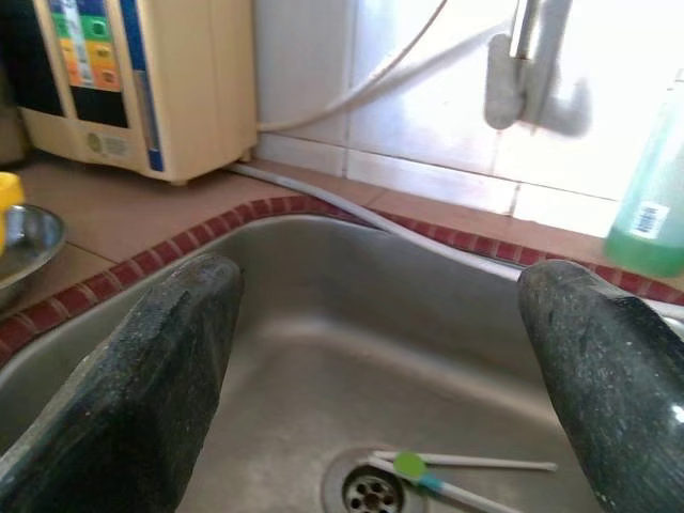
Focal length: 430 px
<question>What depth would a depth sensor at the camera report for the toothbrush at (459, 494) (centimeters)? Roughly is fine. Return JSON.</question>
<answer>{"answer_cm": 34}</answer>
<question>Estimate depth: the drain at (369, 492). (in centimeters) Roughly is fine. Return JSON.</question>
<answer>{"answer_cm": 35}</answer>
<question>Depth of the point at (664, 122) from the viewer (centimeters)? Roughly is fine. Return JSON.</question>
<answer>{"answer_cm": 31}</answer>
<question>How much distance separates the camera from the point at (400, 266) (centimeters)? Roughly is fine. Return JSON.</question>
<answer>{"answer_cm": 40}</answer>
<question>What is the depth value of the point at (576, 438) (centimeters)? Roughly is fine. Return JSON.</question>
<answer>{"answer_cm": 8}</answer>
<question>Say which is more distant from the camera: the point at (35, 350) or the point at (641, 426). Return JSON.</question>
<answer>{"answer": "point at (35, 350)"}</answer>
